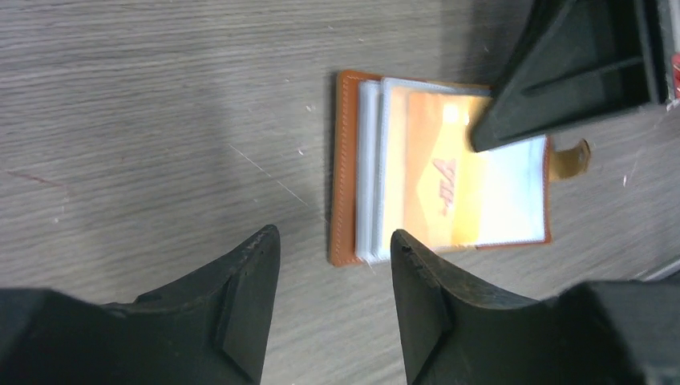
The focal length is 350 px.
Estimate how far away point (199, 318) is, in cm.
6.3
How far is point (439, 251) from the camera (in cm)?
22.0
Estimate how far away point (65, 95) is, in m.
0.14
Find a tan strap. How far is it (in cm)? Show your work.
Position in the image: (570, 160)
Opposite edges: (565, 150), (573, 177)
Span in pixels = sqrt((573 - 565)^2 + (177 - 150)^2) = 28 px
Physical span: about 1.9 cm
Depth = focal length * physical span / span in pixels = 350 * 1.9 / 28 = 23.8 cm
